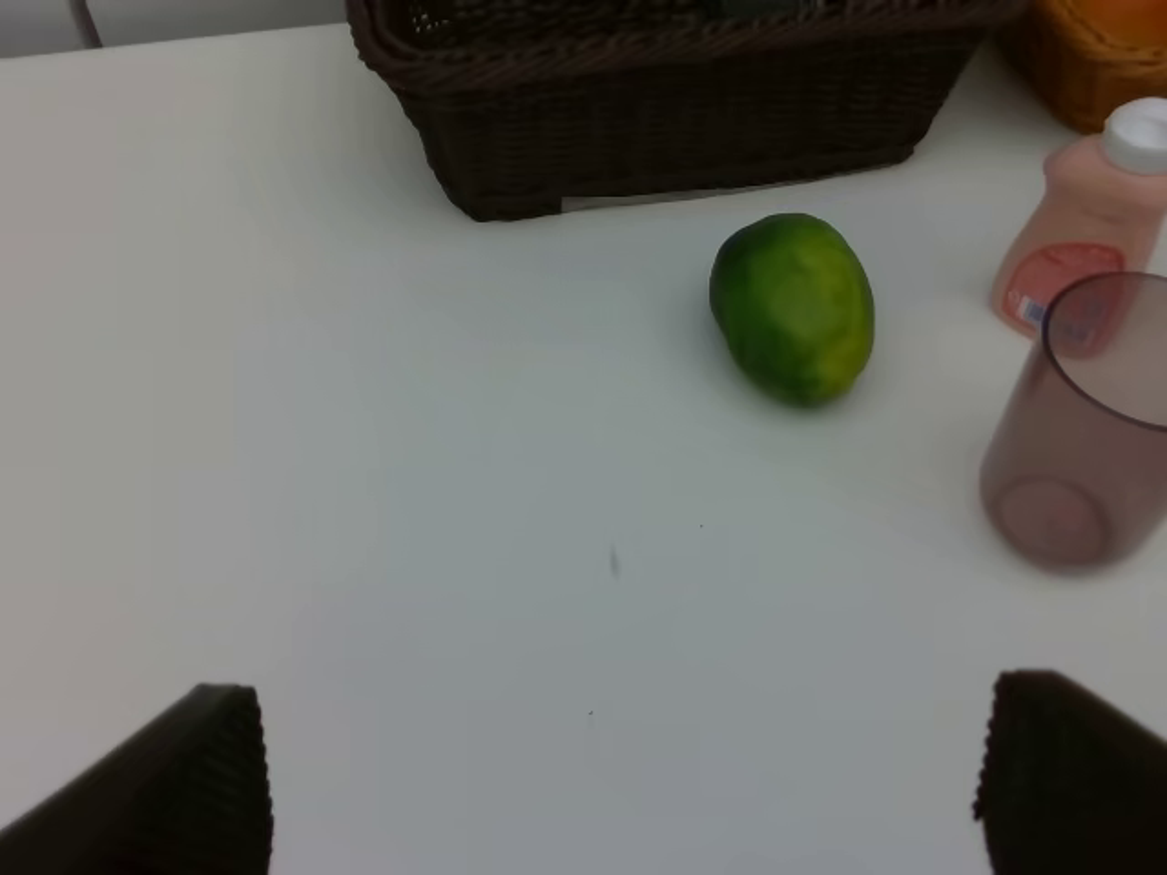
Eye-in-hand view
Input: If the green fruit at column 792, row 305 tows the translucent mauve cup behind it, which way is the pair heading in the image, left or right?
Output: Left
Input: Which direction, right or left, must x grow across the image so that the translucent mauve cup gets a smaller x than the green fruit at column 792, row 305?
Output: Left
